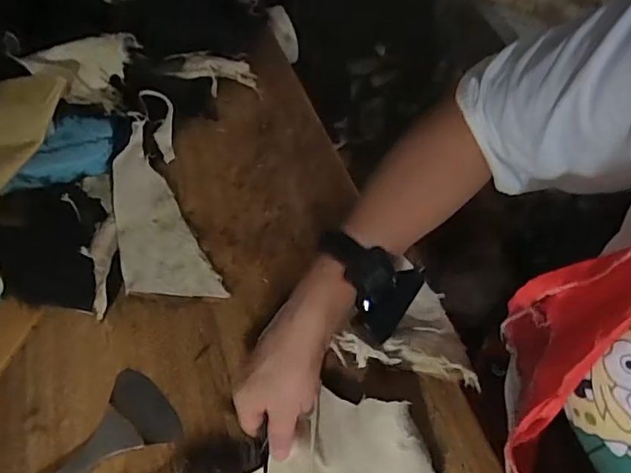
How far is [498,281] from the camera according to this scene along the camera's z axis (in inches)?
64.41

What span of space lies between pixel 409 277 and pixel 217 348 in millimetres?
200

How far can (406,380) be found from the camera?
48.1 centimetres

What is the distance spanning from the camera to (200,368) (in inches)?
19.96

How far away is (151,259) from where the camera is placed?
0.57 m

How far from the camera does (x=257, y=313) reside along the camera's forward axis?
52.8 centimetres

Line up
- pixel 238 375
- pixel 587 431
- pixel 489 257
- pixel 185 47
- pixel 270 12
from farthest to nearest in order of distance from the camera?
pixel 489 257 → pixel 270 12 → pixel 185 47 → pixel 238 375 → pixel 587 431

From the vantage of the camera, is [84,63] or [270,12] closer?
[84,63]

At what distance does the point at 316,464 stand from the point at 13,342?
0.33 meters

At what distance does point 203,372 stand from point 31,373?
174 mm

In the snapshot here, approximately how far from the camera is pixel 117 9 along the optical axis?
0.71m

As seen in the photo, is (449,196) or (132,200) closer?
(449,196)

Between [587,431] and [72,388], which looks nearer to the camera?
[587,431]

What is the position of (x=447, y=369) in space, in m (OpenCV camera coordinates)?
(0.121, 0.121, 0.478)

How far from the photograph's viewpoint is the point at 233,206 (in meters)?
0.61

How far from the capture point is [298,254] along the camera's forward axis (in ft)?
1.85

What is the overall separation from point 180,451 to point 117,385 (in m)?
0.10

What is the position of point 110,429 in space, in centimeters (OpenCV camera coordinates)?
(-18.7, 17.7, 48.0)

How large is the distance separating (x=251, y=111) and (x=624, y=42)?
0.48 metres

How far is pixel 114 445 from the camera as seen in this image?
1.546 ft

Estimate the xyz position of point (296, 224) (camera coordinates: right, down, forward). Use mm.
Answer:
(-21, -14, 588)

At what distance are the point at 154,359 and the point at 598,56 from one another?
446 mm

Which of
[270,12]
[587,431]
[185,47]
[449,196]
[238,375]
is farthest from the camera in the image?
[270,12]
